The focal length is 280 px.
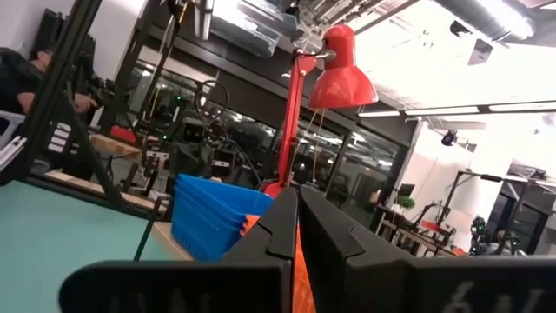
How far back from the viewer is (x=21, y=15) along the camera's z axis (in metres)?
3.020

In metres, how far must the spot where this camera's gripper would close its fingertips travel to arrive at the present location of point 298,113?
0.373

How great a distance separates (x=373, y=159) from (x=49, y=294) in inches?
182.76

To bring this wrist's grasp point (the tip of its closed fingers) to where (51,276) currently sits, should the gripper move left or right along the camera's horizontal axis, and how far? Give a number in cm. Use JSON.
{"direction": "left", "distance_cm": 33.1}

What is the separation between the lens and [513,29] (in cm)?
219.0

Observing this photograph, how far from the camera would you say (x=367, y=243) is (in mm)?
66

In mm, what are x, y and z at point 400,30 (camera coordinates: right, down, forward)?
(1411, -1420, 3189)

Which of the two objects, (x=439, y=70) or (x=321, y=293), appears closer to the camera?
(x=321, y=293)

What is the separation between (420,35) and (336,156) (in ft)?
6.788

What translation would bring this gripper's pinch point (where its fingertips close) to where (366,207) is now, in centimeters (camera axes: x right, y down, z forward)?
(145.4, 81.1, 451.4)

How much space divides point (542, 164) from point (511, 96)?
4.160 feet

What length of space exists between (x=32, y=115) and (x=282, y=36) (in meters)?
3.689

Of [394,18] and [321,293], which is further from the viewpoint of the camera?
[394,18]

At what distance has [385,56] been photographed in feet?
12.060

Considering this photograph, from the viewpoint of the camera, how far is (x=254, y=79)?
4.238m

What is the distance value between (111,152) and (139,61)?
2286mm

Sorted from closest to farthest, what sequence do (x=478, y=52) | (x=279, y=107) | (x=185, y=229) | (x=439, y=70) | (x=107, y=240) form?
1. (x=185, y=229)
2. (x=107, y=240)
3. (x=478, y=52)
4. (x=439, y=70)
5. (x=279, y=107)

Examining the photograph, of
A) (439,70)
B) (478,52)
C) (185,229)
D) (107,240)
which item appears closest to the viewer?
(185,229)

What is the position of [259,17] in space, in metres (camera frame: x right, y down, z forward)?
(-0.220, -1.792, 3.658)

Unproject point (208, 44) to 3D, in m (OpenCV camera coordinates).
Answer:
(-0.994, -1.625, 4.122)

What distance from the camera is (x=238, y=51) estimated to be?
4184mm

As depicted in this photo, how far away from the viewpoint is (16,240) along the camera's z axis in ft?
1.465

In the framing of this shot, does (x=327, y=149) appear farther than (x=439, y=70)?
Yes

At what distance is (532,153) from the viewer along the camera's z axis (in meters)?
3.805

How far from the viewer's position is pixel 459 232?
3.685 m

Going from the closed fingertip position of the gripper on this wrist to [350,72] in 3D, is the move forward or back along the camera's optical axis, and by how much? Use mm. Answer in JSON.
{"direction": "forward", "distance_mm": 375}

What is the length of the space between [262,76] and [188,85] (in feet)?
3.648
